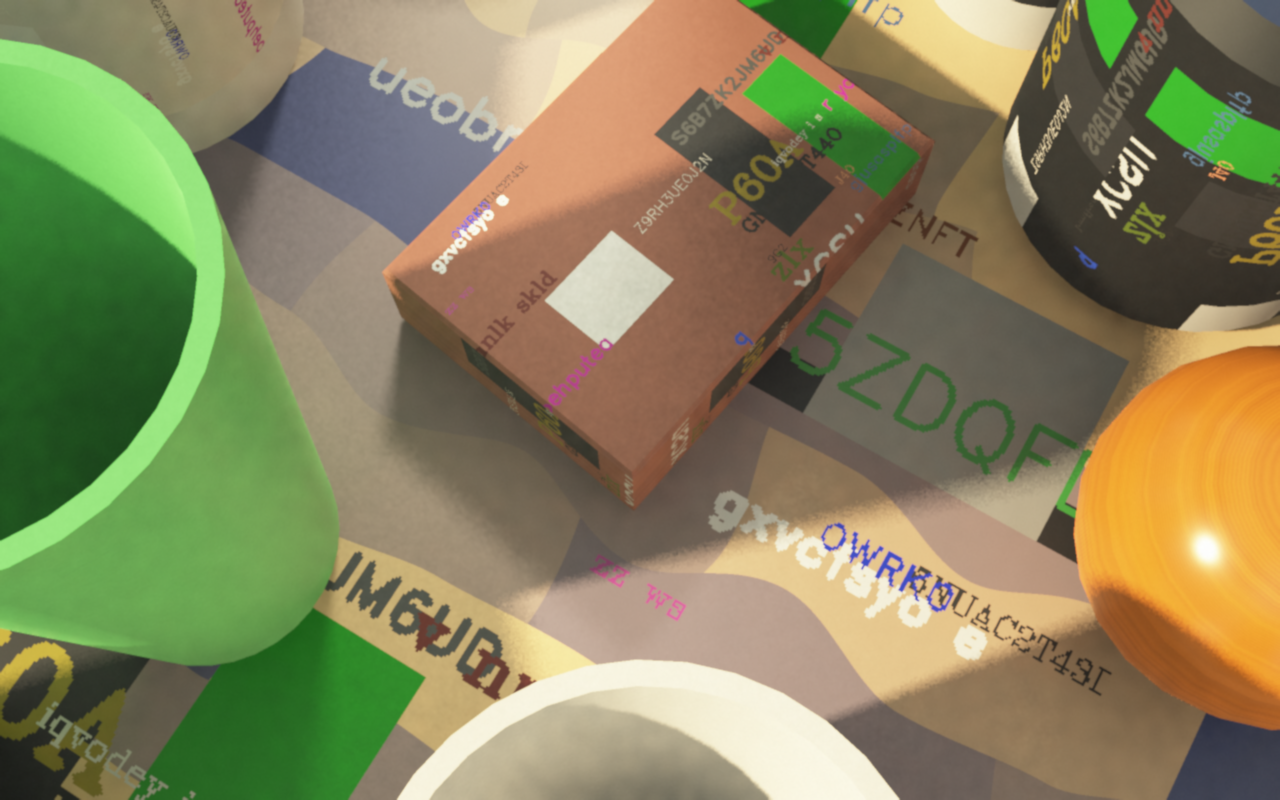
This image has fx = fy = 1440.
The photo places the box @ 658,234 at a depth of 26 centimetres.
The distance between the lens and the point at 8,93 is 17 centimetres.
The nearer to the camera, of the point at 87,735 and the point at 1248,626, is the point at 1248,626.
